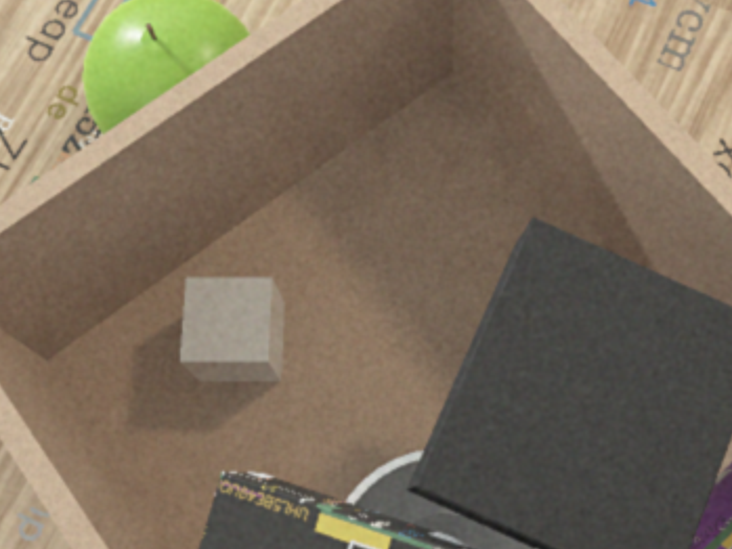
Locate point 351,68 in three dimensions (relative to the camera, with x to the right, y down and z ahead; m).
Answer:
(-0.006, -0.089, 0.461)

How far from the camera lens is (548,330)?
35.2cm

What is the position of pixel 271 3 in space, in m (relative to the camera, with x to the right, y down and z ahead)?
(-0.049, -0.141, 0.555)

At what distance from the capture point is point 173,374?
0.490m

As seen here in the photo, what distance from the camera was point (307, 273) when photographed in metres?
0.502

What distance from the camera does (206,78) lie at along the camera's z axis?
40.6 cm

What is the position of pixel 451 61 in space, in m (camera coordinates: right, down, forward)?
(0.042, -0.104, 0.520)

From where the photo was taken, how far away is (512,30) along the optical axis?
1.432 feet

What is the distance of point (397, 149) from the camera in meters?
0.519

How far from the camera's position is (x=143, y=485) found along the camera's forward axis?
0.474 m

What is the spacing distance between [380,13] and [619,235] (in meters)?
0.145

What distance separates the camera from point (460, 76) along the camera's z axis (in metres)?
0.524

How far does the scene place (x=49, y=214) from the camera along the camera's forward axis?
402mm
